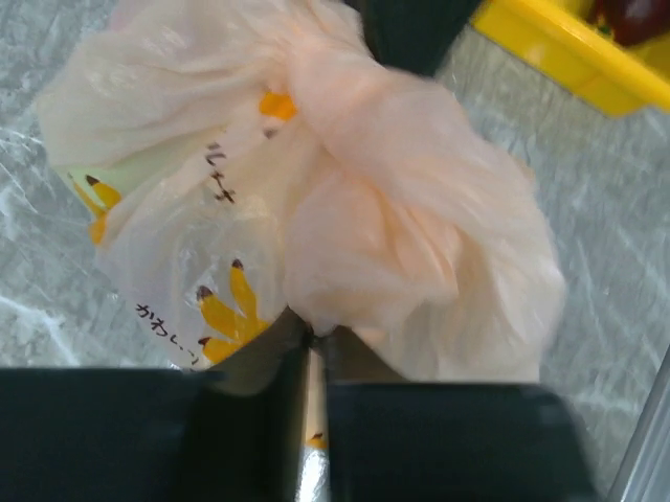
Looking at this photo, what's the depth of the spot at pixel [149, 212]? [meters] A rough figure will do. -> 0.15m
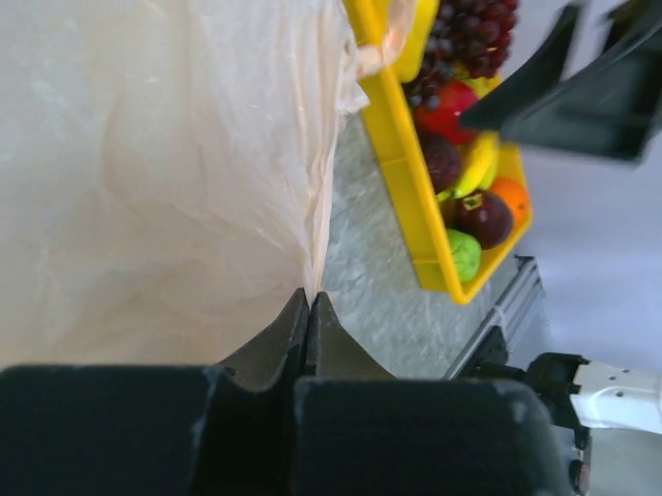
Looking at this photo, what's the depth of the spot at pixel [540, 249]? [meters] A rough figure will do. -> 0.75m
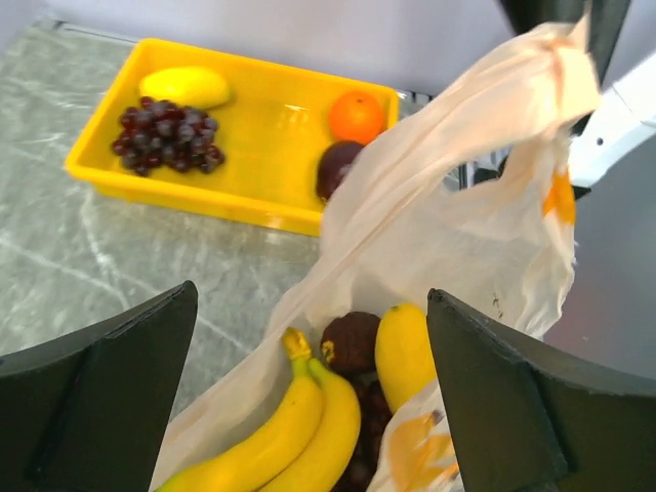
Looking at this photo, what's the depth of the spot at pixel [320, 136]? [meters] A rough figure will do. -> 0.59m
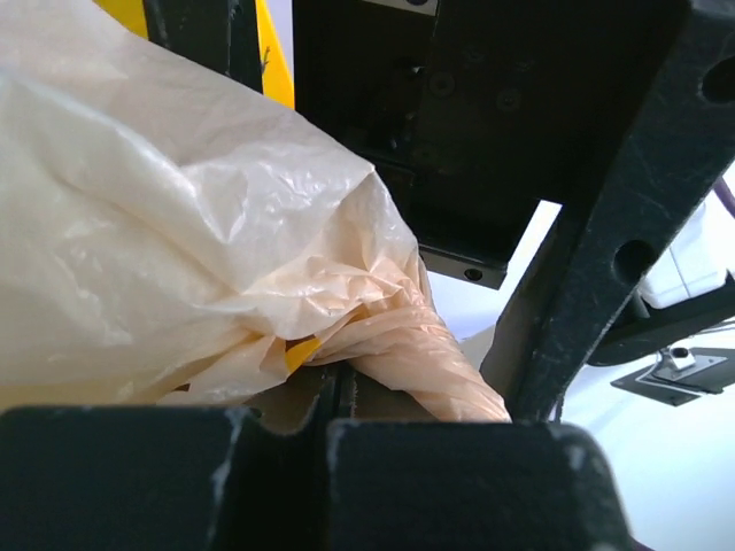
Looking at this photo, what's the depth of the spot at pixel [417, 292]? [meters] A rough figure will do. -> 0.10m
